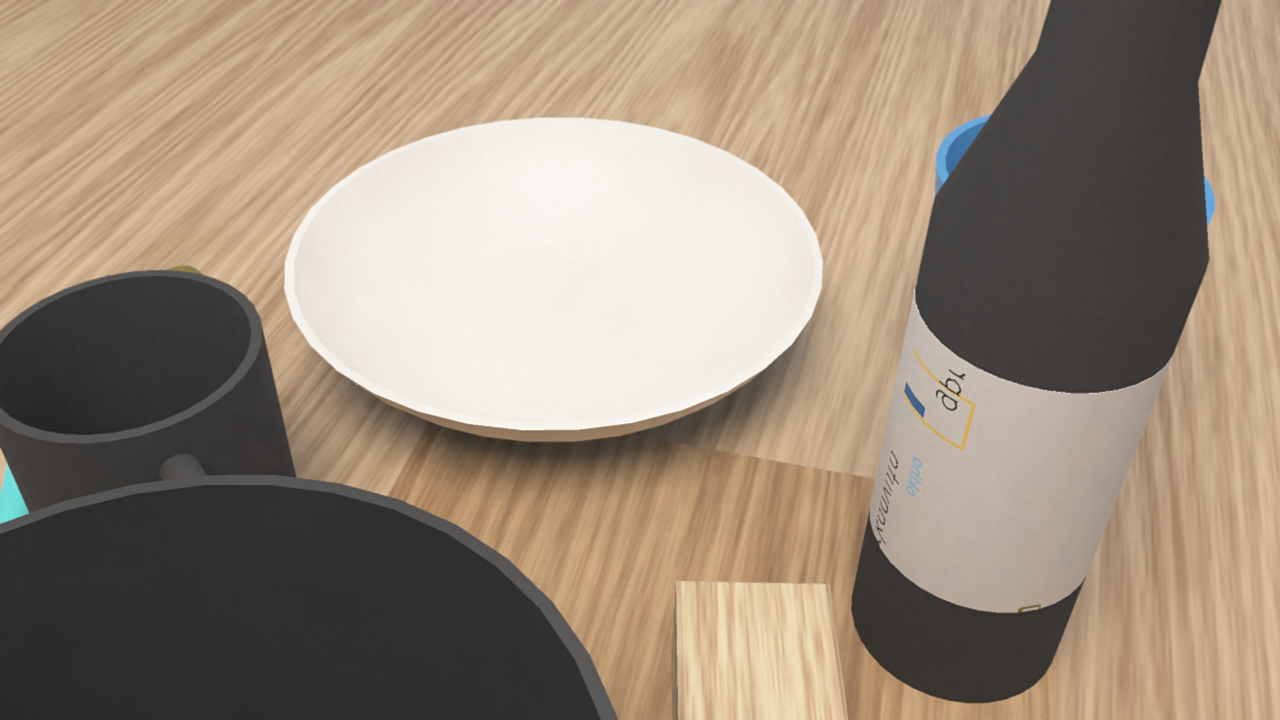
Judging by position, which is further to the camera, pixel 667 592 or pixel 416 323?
pixel 416 323

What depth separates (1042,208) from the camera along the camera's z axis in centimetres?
24.7

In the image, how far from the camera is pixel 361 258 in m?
0.459

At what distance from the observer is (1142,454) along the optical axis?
418 mm

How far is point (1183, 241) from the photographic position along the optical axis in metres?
0.250

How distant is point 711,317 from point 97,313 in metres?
0.211

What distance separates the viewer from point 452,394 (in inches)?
16.67

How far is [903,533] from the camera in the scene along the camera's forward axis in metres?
0.315

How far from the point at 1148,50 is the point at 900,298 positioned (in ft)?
0.841

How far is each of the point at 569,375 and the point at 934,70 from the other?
309mm

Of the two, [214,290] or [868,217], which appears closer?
[214,290]

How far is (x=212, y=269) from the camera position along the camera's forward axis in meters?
0.488

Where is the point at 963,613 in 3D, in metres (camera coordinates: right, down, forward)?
(0.084, 0.066, 0.316)

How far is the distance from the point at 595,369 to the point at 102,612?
0.199 meters

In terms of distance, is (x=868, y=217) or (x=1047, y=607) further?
(x=868, y=217)

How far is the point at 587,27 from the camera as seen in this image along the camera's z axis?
665mm

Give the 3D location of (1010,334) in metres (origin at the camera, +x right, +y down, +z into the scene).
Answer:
(0.079, -0.005, 0.260)
